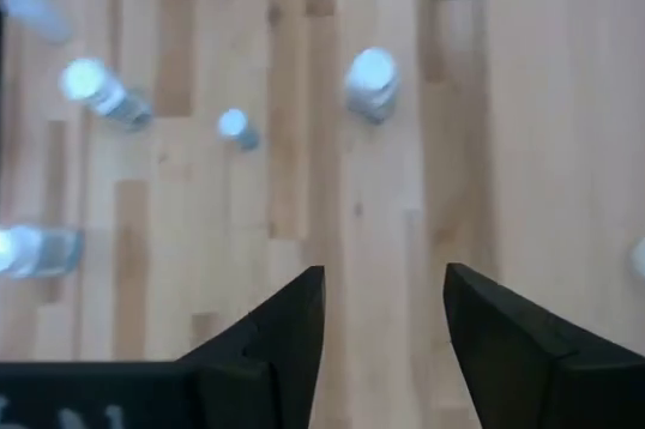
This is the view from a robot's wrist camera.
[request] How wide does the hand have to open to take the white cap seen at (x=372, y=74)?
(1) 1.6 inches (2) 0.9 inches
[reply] 1
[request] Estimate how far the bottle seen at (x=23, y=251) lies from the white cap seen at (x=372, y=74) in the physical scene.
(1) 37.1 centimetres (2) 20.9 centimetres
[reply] 1
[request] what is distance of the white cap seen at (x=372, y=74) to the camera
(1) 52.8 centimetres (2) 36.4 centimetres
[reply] 2
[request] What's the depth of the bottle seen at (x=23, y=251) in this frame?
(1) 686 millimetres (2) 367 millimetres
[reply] 2
